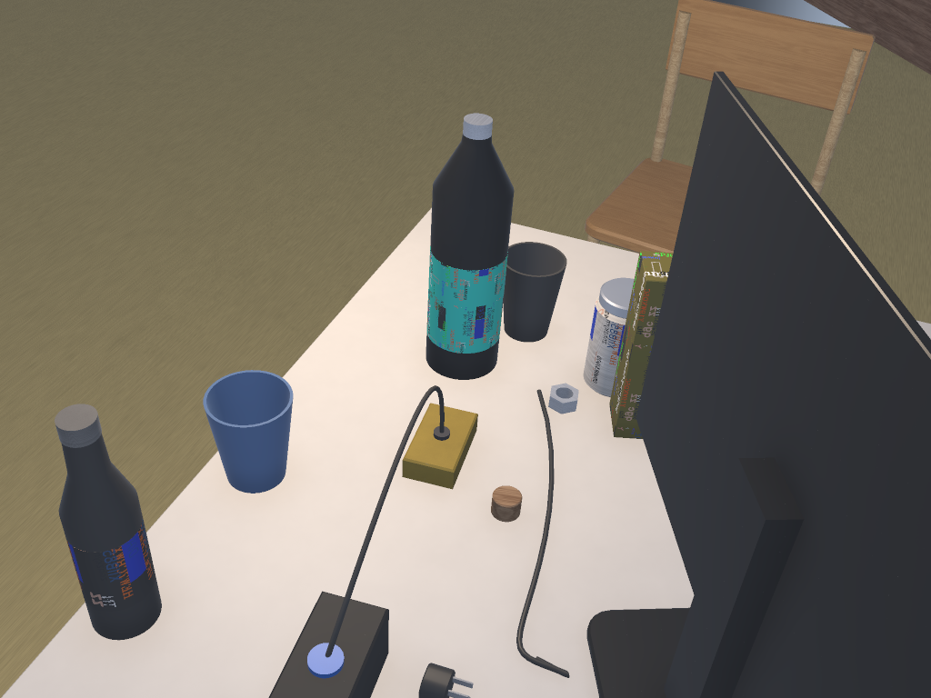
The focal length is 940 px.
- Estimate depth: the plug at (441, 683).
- The depth is 30.2 inches.
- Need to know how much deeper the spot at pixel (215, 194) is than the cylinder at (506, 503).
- About 80.4 inches.
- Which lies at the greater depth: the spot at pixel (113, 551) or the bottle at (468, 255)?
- I'd go with the bottle at (468, 255).
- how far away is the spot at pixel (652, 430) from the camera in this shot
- 36.1 inches.
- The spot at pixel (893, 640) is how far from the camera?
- Close to 19.3 inches.
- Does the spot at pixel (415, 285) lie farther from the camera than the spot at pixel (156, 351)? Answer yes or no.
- No
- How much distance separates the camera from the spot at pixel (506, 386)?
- 43.9 inches, roughly.
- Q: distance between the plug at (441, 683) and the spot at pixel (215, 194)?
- roughly 96.8 inches
